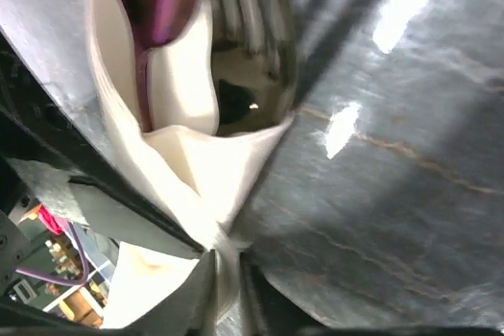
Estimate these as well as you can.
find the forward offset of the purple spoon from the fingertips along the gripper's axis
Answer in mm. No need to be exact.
5 millimeters
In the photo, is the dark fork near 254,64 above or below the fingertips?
Above
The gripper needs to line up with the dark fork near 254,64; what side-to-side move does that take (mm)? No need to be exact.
7 millimeters right
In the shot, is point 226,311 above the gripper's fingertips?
No
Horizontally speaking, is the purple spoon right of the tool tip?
No
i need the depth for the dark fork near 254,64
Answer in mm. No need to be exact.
80 millimeters
